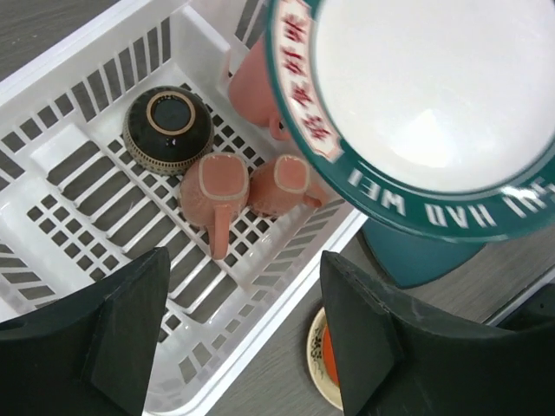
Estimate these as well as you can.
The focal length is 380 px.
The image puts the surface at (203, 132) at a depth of 0.433 m.
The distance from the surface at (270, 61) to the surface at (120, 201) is 0.322 m.
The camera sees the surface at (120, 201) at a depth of 0.436 m.
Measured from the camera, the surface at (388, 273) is 0.512 m away.
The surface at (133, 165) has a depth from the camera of 0.445 m.
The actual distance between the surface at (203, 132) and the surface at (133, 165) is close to 0.098 m.
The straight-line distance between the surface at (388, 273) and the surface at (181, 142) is 0.318 m.
